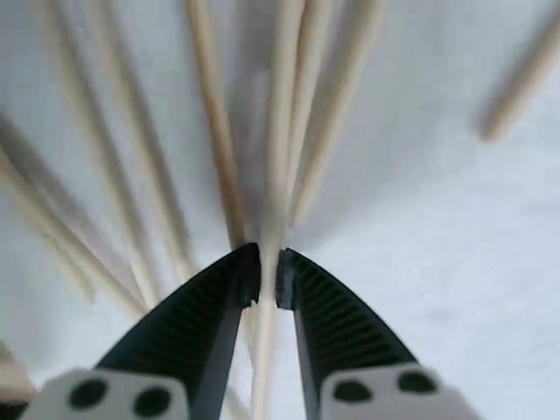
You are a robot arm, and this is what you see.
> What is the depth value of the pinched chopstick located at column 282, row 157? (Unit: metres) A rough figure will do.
0.11 metres
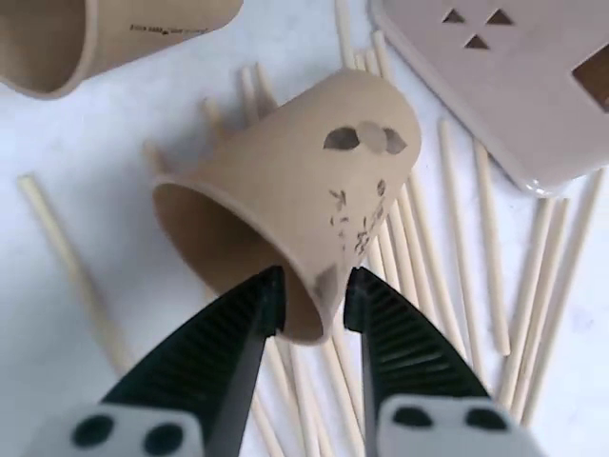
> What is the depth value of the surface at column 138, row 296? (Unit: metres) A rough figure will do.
0.18 metres
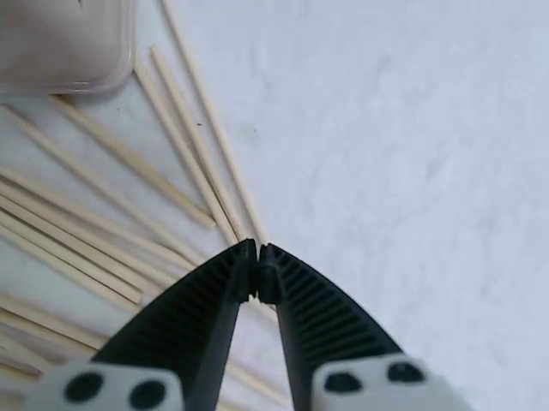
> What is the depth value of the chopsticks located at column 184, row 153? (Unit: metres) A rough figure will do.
0.19 metres
